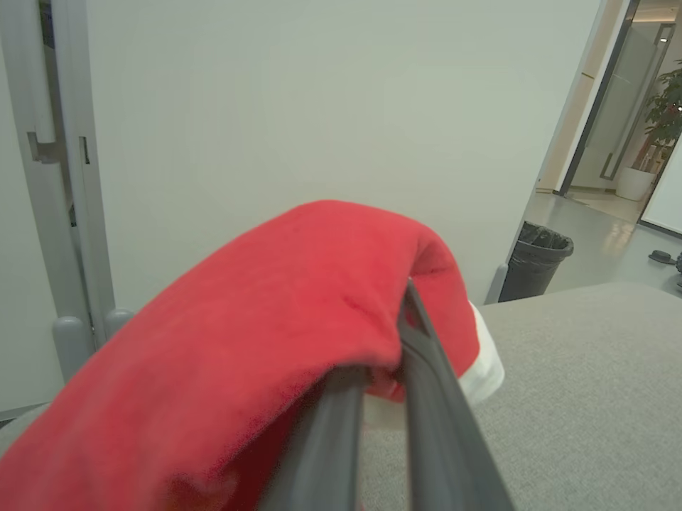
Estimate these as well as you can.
distance from pixel <18, 147> to the seat located at <626, 397> - 756 mm
depth to the seat located at <626, 397> - 329 mm
closer to camera (pixel <604, 329> vs the black bin located at <535, 260>) - pixel <604, 329>
depth at pixel <185, 194> - 555 mm
pixel <185, 194> ↔ the black bin located at <535, 260> distance - 941 mm
closest between pixel <320, 138> and pixel <590, 225> - pixel <320, 138>
depth of pixel <18, 147> - 444 mm
pixel <643, 55> distance from viewpoint - 3050 mm
